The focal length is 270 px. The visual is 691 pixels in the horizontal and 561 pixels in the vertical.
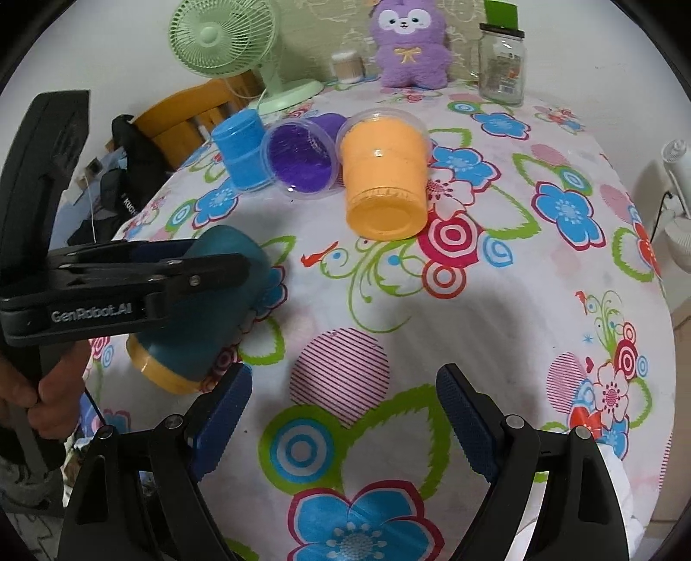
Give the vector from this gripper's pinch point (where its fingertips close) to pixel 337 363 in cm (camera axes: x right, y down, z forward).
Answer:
(-0.4, 0.4, 2.4)

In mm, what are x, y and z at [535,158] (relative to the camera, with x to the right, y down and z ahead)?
(211, -150, 206)

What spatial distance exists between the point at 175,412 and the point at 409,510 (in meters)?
0.17

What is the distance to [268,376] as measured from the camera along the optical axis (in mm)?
159

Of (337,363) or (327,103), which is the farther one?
(327,103)

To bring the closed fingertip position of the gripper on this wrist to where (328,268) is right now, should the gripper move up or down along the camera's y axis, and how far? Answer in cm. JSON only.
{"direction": "up", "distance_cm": 5.6}

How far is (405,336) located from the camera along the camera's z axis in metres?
0.15

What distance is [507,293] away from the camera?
14.8cm

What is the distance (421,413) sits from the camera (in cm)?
12.8

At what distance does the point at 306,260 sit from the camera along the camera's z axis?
0.646 feet

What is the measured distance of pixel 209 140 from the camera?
0.43 m

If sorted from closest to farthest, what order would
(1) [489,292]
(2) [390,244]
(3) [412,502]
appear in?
(3) [412,502] → (1) [489,292] → (2) [390,244]

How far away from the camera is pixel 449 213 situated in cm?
19.1

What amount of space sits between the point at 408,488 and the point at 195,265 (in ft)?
0.51

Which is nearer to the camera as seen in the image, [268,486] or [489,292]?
[268,486]

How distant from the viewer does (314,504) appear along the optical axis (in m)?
0.11

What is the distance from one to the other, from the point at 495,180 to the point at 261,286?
0.22 m

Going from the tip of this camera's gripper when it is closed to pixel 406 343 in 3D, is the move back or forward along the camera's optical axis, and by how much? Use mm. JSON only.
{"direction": "forward", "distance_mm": 21}

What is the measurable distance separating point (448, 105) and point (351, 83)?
0.25 meters

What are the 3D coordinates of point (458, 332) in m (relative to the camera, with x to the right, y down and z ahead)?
(0.067, 0.022, 0.145)

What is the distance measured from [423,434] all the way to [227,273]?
13.4cm

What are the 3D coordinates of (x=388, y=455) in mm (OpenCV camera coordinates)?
(23, 85, 121)

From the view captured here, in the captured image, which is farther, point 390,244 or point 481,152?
point 481,152

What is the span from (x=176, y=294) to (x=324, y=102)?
44.4 cm

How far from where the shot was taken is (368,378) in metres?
0.14

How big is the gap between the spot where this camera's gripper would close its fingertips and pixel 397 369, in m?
0.03

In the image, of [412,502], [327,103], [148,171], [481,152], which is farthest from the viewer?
[148,171]
